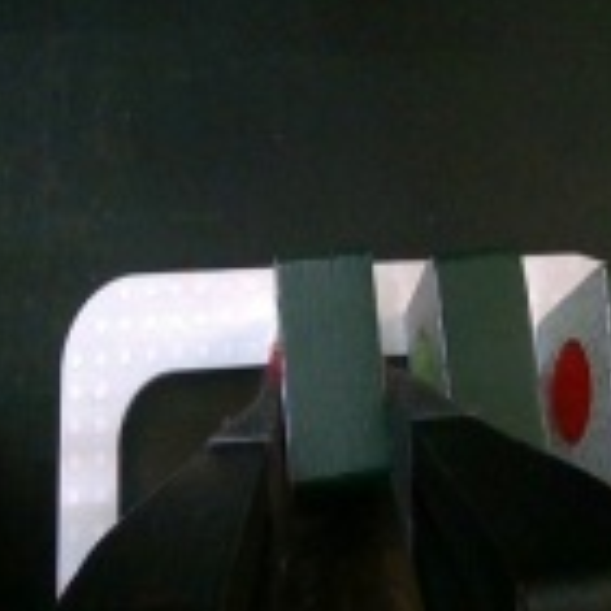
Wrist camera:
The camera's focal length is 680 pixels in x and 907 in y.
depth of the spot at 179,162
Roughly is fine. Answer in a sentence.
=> That's 22 cm.
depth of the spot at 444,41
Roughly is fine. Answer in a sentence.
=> That's 24 cm.
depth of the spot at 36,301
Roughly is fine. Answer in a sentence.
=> That's 21 cm.
